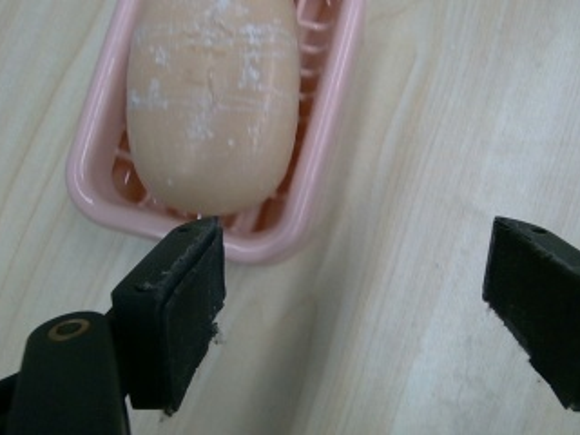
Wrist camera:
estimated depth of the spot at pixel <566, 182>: 15.6 centimetres
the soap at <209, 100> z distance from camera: 12.3 centimetres
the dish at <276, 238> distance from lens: 13.1 centimetres
